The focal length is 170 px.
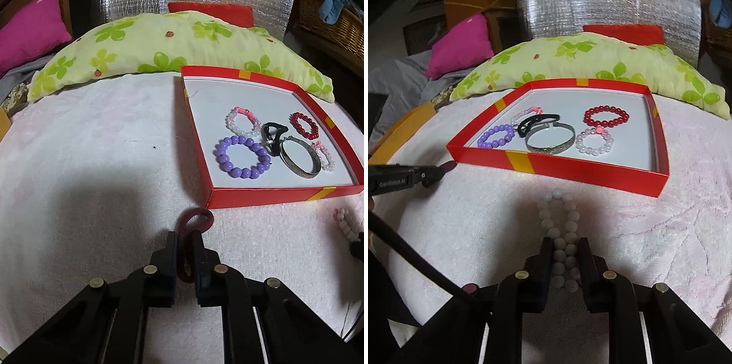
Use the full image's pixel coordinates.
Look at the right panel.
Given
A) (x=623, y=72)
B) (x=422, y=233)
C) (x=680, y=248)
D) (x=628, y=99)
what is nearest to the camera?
(x=680, y=248)

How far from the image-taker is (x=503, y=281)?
0.070 metres

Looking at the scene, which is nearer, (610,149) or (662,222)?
(662,222)

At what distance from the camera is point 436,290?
114 millimetres

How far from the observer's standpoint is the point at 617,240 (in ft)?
0.386

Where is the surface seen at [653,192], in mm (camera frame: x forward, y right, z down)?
(132, 91, 7)

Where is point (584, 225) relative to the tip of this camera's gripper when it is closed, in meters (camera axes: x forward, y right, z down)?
(0.007, 0.016, -0.014)

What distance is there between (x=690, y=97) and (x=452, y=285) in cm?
49.5

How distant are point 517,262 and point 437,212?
12.5 centimetres

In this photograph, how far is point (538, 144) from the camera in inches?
8.17

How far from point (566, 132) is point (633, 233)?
0.148 meters

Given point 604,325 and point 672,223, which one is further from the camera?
point 672,223

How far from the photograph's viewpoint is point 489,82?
0.448 m

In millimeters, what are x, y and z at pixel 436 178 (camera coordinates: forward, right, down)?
(197, -155, -8)

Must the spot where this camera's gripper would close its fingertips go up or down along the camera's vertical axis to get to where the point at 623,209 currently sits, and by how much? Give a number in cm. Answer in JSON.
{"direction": "up", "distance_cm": 2.6}

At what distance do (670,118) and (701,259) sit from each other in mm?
252

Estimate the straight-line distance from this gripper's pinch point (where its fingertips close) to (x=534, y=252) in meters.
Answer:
0.024

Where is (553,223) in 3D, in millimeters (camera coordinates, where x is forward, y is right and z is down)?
(134, 2, 33)

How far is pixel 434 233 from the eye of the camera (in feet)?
0.505

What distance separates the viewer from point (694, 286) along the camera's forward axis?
0.077 metres

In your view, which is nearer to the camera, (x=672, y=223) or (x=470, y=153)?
(x=672, y=223)

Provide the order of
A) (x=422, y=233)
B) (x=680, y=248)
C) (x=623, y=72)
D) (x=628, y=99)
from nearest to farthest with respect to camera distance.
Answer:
(x=680, y=248) < (x=422, y=233) < (x=628, y=99) < (x=623, y=72)

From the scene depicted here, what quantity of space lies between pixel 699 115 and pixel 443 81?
0.929 meters

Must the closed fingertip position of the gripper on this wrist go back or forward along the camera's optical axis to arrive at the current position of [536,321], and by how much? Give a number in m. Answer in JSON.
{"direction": "back", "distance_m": 0.036}

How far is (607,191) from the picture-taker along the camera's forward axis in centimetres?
14.9

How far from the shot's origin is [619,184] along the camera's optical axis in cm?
14.4

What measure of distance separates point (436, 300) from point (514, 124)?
0.814ft
